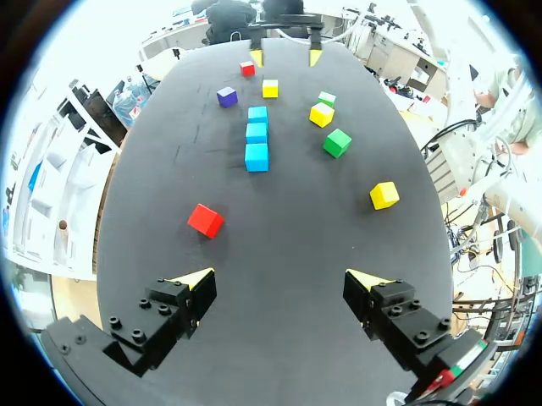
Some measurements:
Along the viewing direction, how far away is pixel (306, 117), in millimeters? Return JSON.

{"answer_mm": 302}

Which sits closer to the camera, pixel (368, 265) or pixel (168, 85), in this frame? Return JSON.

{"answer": "pixel (368, 265)"}

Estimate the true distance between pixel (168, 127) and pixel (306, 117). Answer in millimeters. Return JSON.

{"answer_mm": 287}

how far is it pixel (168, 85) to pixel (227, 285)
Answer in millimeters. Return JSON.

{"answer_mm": 568}

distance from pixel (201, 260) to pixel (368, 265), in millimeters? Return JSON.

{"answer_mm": 224}

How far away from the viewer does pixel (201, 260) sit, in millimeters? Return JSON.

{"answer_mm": 212}

